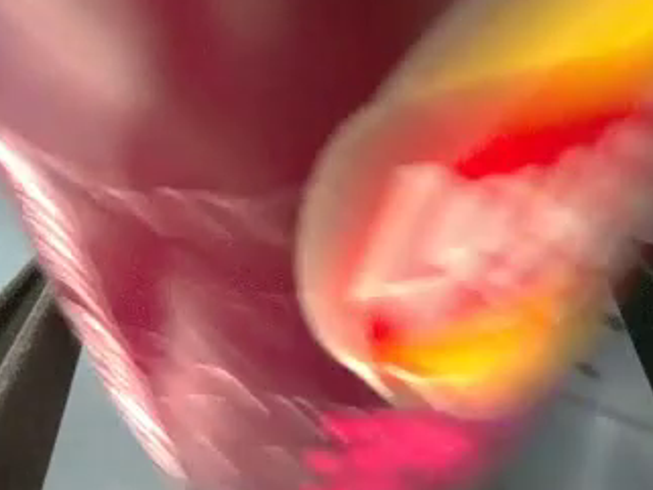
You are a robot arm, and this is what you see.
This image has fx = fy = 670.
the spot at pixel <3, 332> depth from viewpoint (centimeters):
9.0
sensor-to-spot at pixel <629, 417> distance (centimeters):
18.0
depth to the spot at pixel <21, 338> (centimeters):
8.8
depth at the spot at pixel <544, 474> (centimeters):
18.5
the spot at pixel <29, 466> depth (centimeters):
8.7
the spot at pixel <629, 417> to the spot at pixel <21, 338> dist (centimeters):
15.9
